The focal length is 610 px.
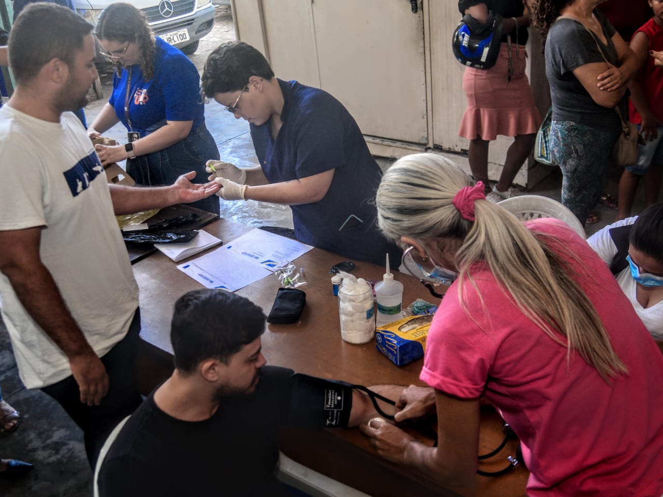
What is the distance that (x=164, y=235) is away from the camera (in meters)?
2.69

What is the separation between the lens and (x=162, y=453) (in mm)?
1409

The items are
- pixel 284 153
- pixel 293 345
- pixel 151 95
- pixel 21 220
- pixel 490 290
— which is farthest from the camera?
pixel 151 95

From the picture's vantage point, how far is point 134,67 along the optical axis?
3.07m

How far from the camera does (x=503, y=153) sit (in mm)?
4581

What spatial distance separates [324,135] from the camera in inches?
90.4

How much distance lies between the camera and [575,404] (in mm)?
1215

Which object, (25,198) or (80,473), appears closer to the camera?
(25,198)

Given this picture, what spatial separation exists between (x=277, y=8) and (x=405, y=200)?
467 centimetres

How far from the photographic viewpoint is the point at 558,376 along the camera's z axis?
120 cm

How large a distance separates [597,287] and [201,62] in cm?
872

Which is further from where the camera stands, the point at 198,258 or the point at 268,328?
the point at 198,258

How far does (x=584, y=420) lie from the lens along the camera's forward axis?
1225 mm

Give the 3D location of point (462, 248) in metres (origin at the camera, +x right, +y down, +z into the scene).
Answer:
(0.27, 0.00, 1.26)

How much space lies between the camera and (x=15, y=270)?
1651 mm

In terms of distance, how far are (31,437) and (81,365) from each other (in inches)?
54.4

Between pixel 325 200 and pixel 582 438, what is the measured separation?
1443mm

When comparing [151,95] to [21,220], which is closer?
[21,220]

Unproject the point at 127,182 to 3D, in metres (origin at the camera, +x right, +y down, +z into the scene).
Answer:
(-0.98, -0.32, 2.92)

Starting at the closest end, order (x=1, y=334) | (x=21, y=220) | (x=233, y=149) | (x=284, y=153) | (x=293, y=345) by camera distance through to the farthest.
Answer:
(x=21, y=220), (x=293, y=345), (x=284, y=153), (x=1, y=334), (x=233, y=149)

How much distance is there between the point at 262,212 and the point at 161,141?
192 centimetres

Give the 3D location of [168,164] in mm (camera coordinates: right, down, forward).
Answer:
(-873, -451, 3276)

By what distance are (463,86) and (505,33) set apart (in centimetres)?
51
